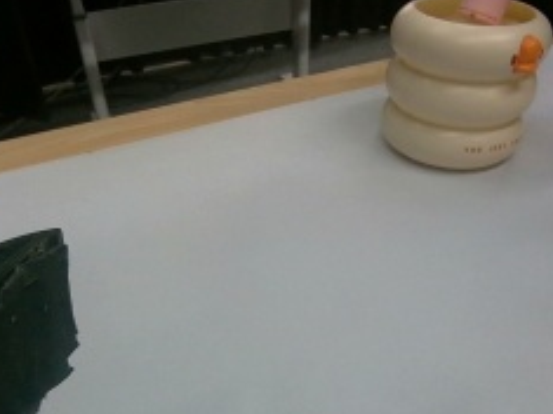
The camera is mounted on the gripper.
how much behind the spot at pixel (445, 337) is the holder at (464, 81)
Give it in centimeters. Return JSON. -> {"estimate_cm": 8.5}
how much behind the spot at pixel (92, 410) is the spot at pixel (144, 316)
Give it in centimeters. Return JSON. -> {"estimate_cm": 4.4}
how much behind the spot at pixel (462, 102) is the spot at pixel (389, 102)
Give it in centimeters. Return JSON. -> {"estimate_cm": 5.0}
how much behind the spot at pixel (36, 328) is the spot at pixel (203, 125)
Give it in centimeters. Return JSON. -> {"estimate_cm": 39.4}
